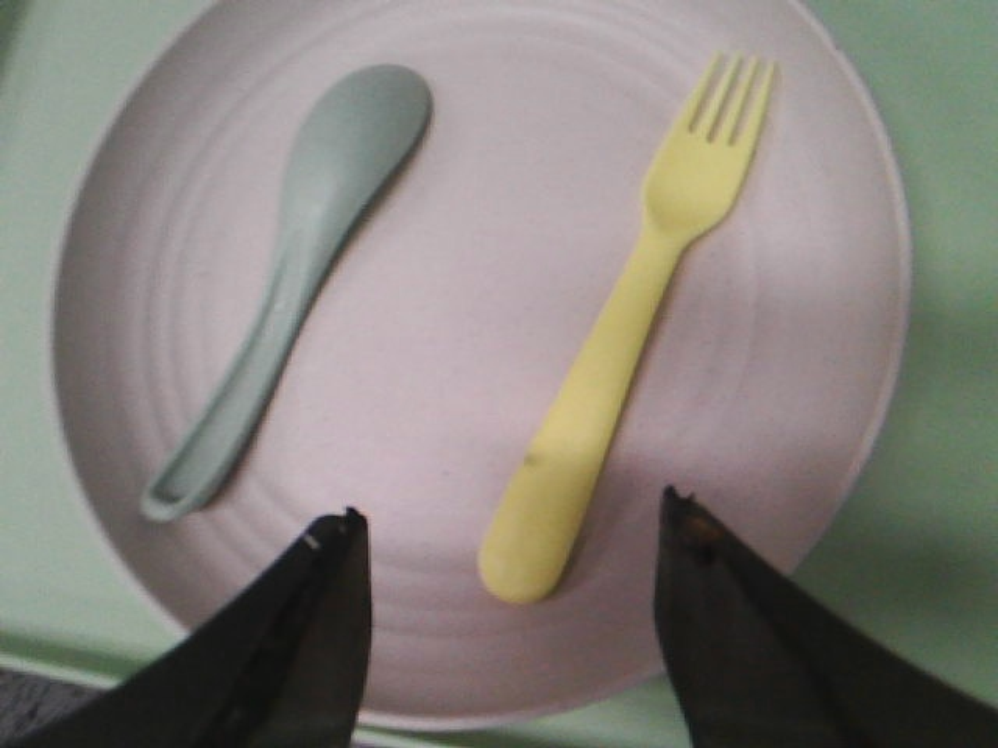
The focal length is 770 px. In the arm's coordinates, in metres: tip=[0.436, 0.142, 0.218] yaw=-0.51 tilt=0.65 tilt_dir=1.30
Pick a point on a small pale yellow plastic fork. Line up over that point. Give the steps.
Small pale yellow plastic fork: at (697, 170)
Spot straight below the gripper: (569, 568)
Offset right in the picture ≈ 0.039 m
Offset up in the picture ≈ 0.108 m
Picture right, in the arm's axes = (cos(yaw), sin(yaw)) = (cos(-0.51), sin(-0.51)) = (0.873, -0.488)
Picture up, in the arm's axes = (-sin(yaw), cos(yaw)) = (0.488, 0.873)
Move = offset right · picture right + offset up · picture up = 0.039 · (0.873, -0.488) + 0.108 · (0.488, 0.873) = (0.087, 0.075) m
Target = tip + move = (0.436, 0.142) + (0.087, 0.075) = (0.523, 0.217) m
Length of the move = √(0.087² + 0.075²) = 0.115 m
Already lined up (within 0.02 m)? 0.115 ≥ 0.02, so no
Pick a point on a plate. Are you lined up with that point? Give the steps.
Plate: at (456, 310)
Spot straight below the gripper: (569, 568)
Offset right in the picture ≈ -0.032 m
Offset up in the picture ≈ 0.073 m
Picture right, in the arm's axes = (cos(yaw), sin(yaw)) = (cos(-0.51), sin(-0.51)) = (0.873, -0.488)
Picture up, in the arm's axes = (-sin(yaw), cos(yaw)) = (0.488, 0.873)
Move = offset right · picture right + offset up · picture up = -0.032 · (0.873, -0.488) + 0.073 · (0.488, 0.873) = (0.008, 0.079) m
Target = tip + move = (0.436, 0.142) + (0.008, 0.079) = (0.444, 0.221) m
Length of the move = √(0.008² + 0.079²) = 0.079 m
Lined up (within 0.02 m)? 0.079 ≥ 0.02, so no
